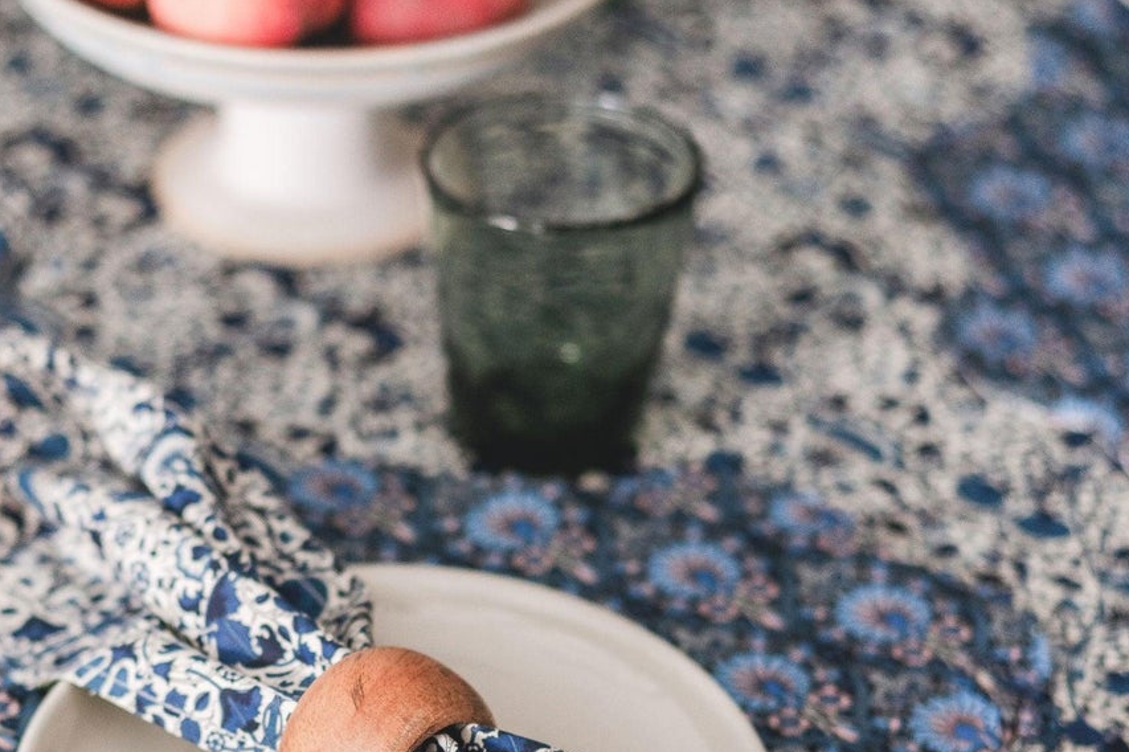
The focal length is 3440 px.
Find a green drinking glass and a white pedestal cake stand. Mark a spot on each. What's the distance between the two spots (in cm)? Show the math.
Green drinking glass: at (556, 270), depth ≈ 101.0 cm
White pedestal cake stand: at (334, 103), depth ≈ 108.6 cm
Offset in the image plane ≈ 8.9 cm
Depth offset = 108.6 - 101.0 = 7.6 cm
Distance = √(offset in the image plane² + depth offset²) = √(8.9² + 7.6²) = 11.7 cm
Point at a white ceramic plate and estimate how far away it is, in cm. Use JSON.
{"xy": [470, 621], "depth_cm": 97.3}
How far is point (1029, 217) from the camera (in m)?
1.183
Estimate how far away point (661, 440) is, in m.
1.071
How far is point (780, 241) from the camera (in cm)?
116.6
